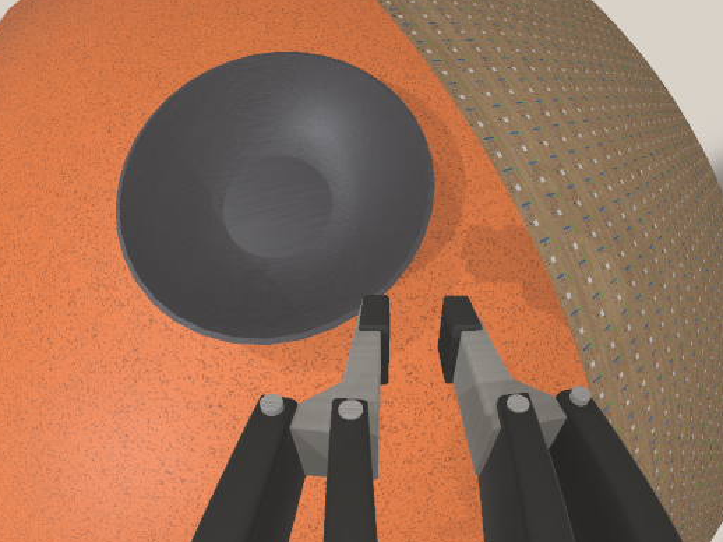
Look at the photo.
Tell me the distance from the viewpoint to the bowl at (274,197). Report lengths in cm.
21 cm
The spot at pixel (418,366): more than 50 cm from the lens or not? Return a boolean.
false
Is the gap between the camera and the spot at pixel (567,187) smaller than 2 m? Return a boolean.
true
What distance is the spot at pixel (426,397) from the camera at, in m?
0.20 m
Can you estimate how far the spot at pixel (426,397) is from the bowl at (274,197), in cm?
17 cm
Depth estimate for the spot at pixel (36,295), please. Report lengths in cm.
17 cm
